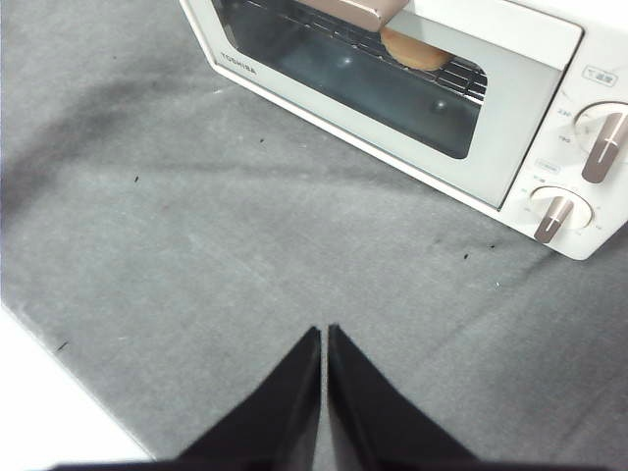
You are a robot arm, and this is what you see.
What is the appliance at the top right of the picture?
A white toaster oven
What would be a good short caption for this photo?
Robot gripper facing a countertop oven
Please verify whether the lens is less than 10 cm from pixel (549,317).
no
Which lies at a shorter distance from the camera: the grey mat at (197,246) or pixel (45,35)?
the grey mat at (197,246)
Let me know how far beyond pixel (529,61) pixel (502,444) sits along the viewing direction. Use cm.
8.8 cm
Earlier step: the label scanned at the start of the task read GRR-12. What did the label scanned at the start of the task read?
GRR-12
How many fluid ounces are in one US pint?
16 fluid ounces
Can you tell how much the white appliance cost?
No, the photo doesn't show what it cost.
